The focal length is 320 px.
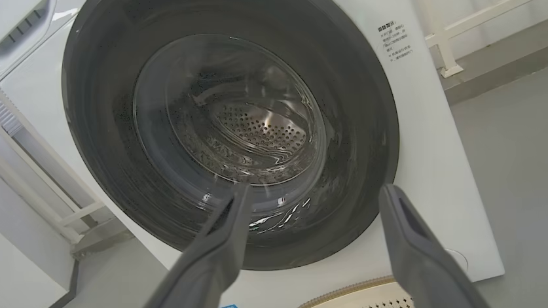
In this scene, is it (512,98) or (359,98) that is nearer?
(359,98)

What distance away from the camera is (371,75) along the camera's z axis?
0.339 m

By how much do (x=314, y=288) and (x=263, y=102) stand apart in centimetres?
35.4

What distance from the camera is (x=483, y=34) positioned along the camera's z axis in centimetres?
114.6

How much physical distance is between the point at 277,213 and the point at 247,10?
0.993 ft

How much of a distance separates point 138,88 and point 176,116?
0.234 ft

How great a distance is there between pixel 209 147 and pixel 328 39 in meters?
0.297

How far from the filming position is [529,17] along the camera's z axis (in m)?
1.080

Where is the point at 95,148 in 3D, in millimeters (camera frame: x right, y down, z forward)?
(-262, -8, 500)

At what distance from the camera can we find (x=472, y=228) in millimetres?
472

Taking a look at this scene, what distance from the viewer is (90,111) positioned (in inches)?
18.45

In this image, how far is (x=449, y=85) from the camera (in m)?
1.055

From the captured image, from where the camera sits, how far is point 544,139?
28.42 inches

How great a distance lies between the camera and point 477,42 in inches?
45.82

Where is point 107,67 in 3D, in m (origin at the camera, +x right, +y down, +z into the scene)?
(-0.215, -0.113, 0.433)

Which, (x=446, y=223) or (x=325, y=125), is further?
(x=446, y=223)

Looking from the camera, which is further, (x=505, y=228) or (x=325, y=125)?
(x=505, y=228)

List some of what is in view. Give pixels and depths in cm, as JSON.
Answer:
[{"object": "door", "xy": [97, 75], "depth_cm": 43.9}]
